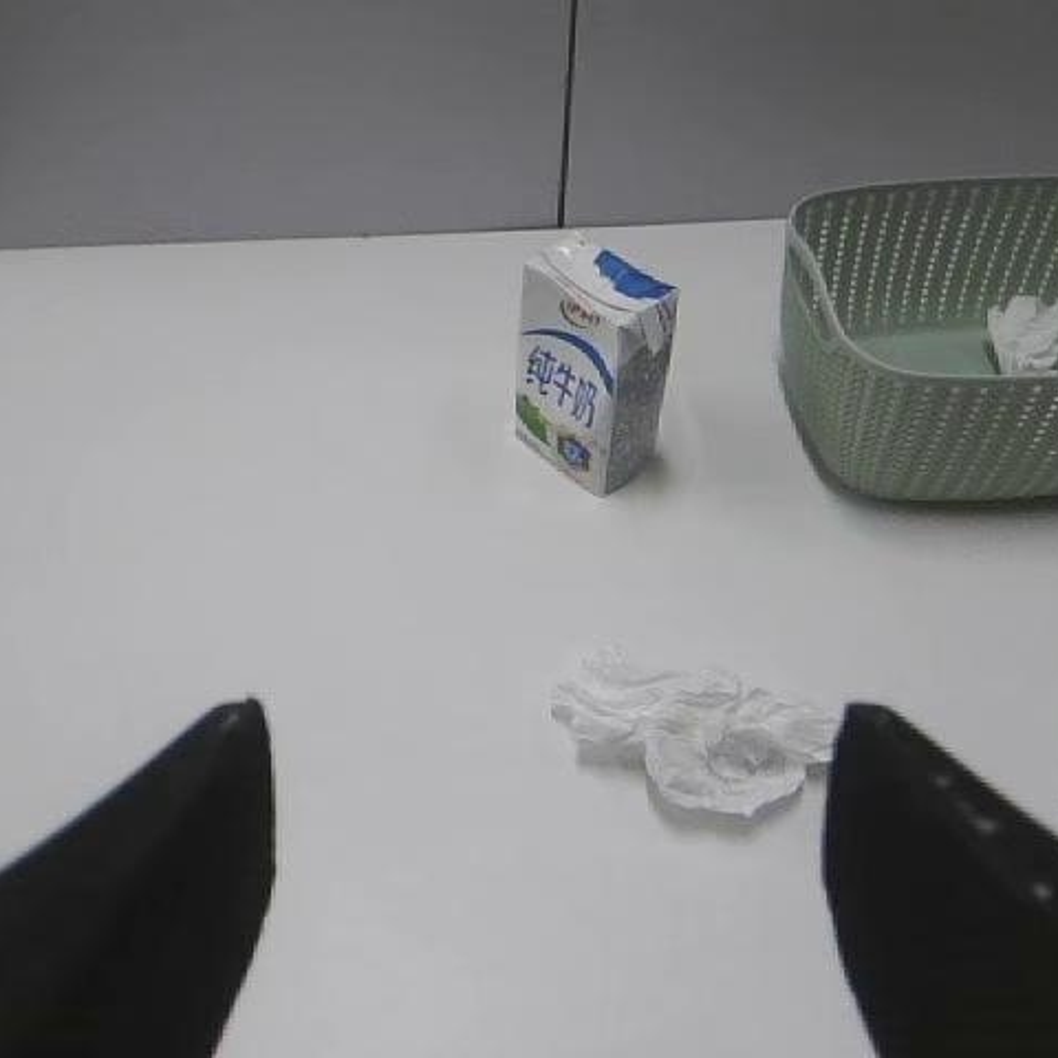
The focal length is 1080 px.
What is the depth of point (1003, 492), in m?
0.512
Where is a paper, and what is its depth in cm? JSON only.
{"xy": [721, 743], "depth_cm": 41.6}
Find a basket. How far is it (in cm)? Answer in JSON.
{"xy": [902, 402], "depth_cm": 46.2}
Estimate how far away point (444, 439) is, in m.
0.554
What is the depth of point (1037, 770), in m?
0.431
